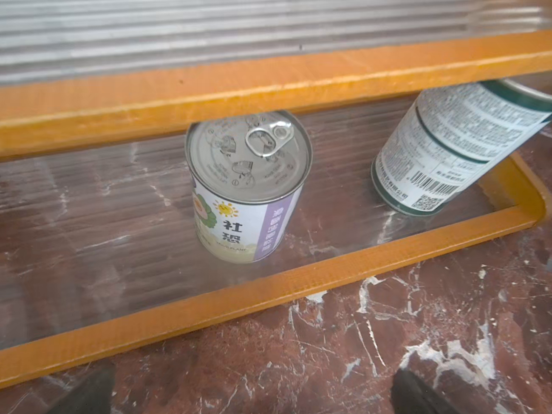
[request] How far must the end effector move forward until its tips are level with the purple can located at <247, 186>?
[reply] 0.087 m
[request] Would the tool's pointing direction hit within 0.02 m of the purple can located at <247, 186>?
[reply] no
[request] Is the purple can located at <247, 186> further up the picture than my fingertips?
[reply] yes
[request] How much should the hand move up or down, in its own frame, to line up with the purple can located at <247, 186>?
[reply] up 0.034 m
